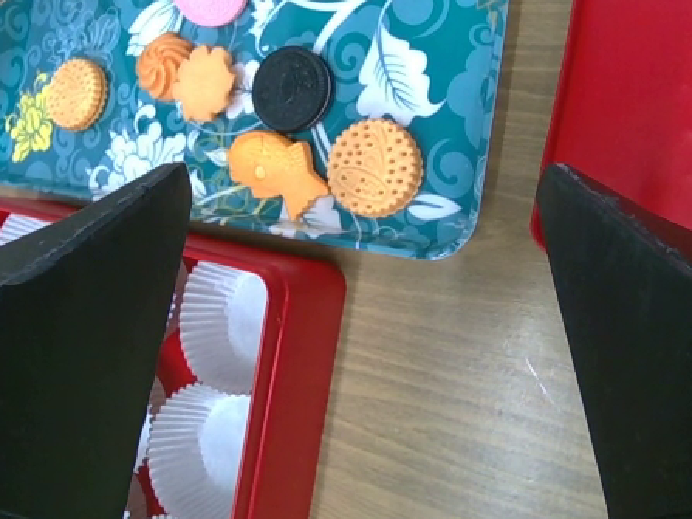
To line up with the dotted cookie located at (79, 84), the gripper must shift left.
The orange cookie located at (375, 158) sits 0.14 meters from the gripper's fingertips.
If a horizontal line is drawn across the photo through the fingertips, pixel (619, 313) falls below it.
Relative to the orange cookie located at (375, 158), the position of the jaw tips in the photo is lower.
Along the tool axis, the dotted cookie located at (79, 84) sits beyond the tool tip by 0.21 meters.
